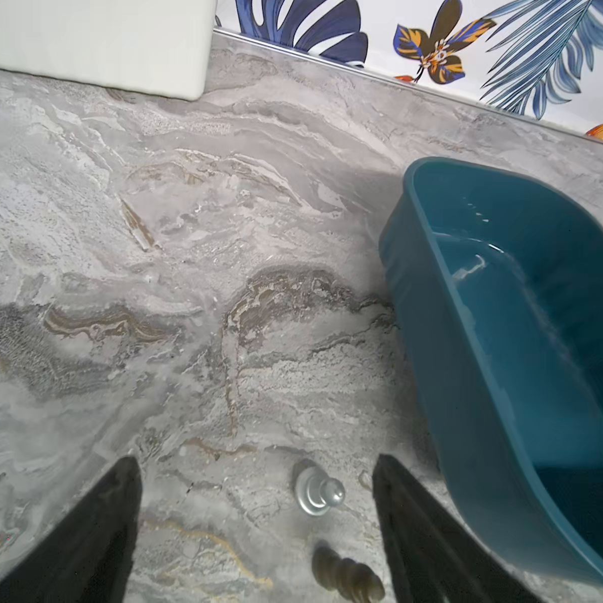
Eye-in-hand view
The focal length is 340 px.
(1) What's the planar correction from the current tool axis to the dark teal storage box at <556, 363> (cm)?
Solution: Move 23.4 cm to the right and 8.3 cm down.
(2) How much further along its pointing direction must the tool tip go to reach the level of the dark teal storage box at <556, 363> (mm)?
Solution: About 149 mm along the axis.
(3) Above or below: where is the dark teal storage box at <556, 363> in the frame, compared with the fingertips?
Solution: In the frame, the dark teal storage box at <556, 363> is above the fingertips.
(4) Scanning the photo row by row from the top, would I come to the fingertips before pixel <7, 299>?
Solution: No.
